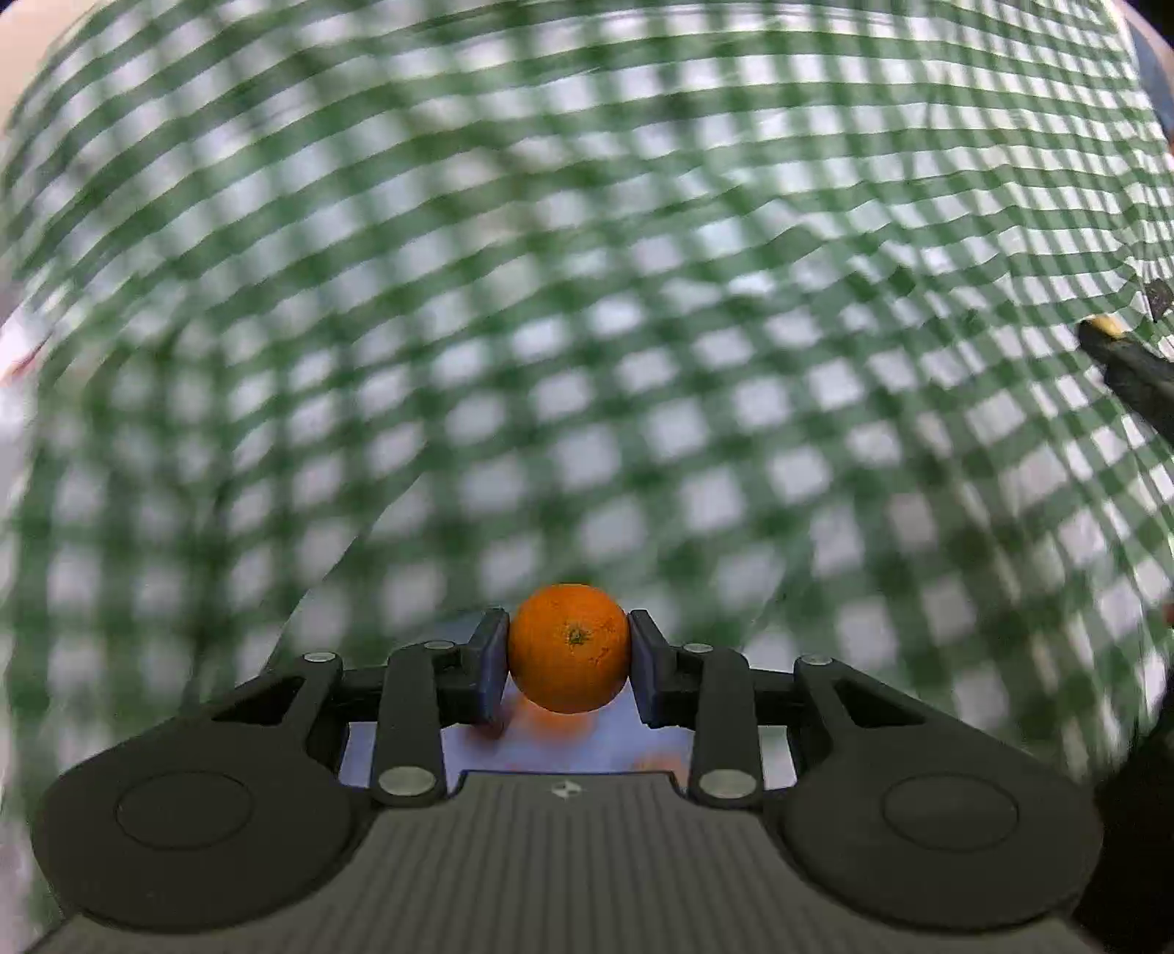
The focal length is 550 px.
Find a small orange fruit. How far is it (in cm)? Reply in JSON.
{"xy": [569, 634], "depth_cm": 13.0}
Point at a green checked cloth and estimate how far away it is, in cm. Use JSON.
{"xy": [425, 312], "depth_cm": 41.4}
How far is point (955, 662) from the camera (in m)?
0.234
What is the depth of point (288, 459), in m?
0.365
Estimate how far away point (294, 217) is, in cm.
36.5
